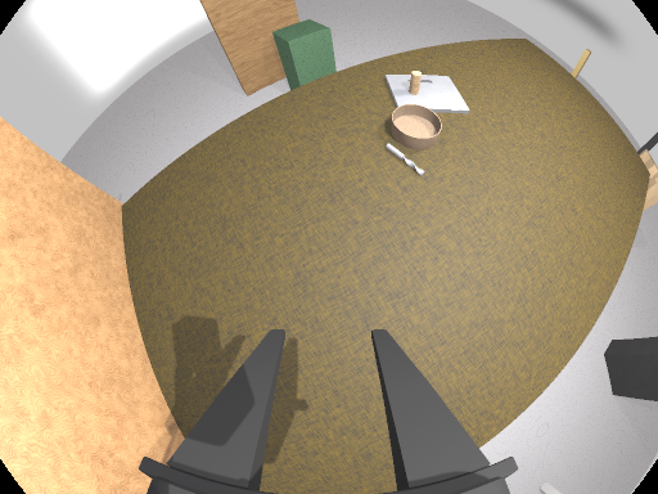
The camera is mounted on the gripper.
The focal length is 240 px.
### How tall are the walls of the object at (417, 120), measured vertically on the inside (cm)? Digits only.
2.4

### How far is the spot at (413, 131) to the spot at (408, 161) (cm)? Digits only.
6.6

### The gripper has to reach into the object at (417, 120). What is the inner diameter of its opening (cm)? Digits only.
7.9

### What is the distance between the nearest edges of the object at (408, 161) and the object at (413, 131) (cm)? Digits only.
1.6

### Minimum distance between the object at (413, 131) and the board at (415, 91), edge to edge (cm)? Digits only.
1.2

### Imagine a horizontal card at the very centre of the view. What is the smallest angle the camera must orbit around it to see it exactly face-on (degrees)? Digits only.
18

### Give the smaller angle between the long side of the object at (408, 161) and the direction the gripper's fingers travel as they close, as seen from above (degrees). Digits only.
49

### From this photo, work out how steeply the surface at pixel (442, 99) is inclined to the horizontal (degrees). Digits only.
0

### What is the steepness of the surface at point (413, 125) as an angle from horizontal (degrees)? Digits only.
0

